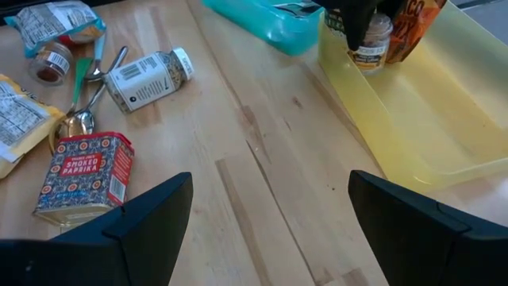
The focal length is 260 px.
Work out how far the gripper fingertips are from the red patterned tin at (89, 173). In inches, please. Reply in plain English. The fingertips are 8.3 inches from the red patterned tin.
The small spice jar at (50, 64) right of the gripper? no
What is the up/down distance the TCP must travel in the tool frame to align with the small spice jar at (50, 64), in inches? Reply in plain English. I'd say 1.2 inches up.
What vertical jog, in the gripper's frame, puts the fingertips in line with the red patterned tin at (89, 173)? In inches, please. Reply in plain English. The up/down offset of the red patterned tin at (89, 173) from the tool axis, in the gripper frame, is 2.2 inches down.
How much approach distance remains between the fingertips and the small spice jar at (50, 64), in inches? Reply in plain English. That'd be 10.3 inches.
